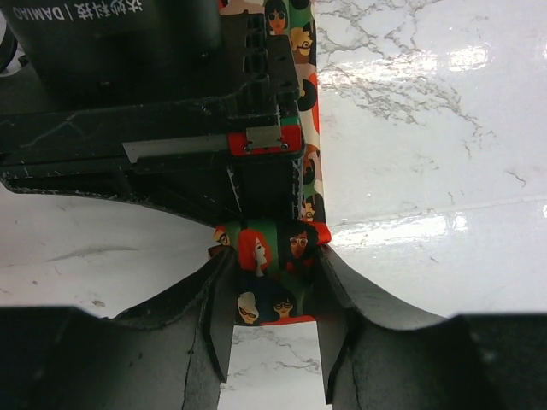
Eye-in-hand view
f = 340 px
Which object lies further away from the lens, pixel (354, 187) or pixel (265, 32)? Answer in a sentence.
=> I think pixel (354, 187).
Which object lies further away from the lens, pixel (87, 73) or pixel (261, 267)? Answer in a sentence.
=> I think pixel (261, 267).
is pixel (390, 46) closer than 10 centimetres to the camera
=> no
How far does pixel (19, 272) lie from the point of view of this shot? Measure in cm. Tell me briefly.
=> Around 18.8 centimetres.
Pixel (265, 32) from pixel (87, 73), distance? Measure in cm. Answer in a sentence.
=> It's about 6.1 centimetres.
Looking at this photo, what's the depth of pixel (408, 244)? Measure in cm. Answer in a sentence.
=> It's about 18.3 centimetres away.
